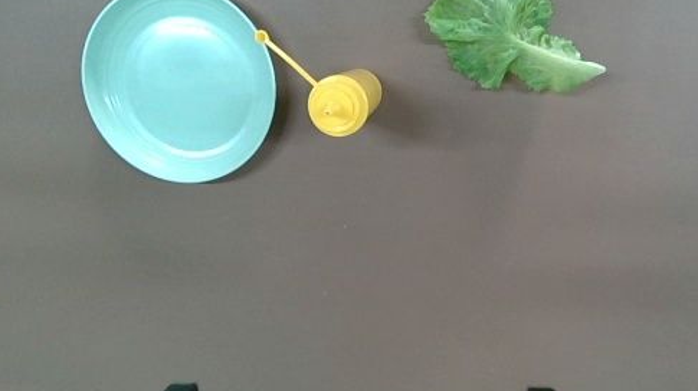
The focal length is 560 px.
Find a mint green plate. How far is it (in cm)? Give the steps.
Position in the image: (179, 88)
Edges: (82, 81), (274, 81)
Size in pixels = 274 - 82 = 192 px
True size ≈ 19.5 cm
Depth = focal length * true size / size in pixels = 560 * 19.5 / 192 = 56.9 cm
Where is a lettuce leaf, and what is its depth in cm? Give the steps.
Position in the image: (490, 15)
Edges: (460, 70), (551, 5)
Size in pixels = sqrt((551 - 460)^2 + (70 - 5)^2) = 112 px
True size ≈ 10.7 cm
Depth = focal length * true size / size in pixels = 560 * 10.7 / 112 = 53.5 cm
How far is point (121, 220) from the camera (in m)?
0.620
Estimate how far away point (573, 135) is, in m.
0.569
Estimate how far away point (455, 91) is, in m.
0.565
